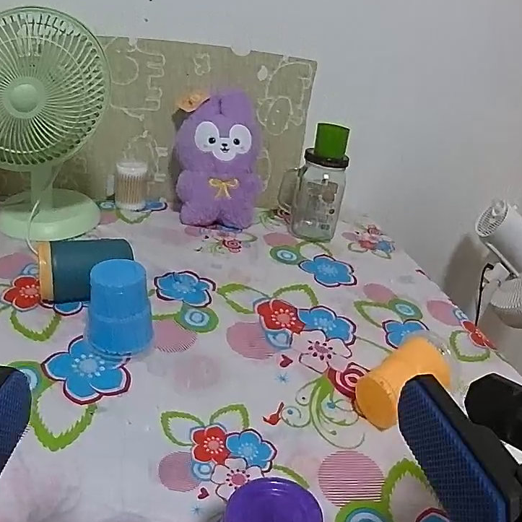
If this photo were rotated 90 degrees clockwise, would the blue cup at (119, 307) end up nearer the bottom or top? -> Top
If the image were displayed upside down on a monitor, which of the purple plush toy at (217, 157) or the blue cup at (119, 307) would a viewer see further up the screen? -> The blue cup
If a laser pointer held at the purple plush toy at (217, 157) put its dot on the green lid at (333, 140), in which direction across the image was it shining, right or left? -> Right
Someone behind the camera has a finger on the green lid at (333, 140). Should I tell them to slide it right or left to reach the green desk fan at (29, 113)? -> Left
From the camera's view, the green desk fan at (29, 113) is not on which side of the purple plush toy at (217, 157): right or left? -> Right
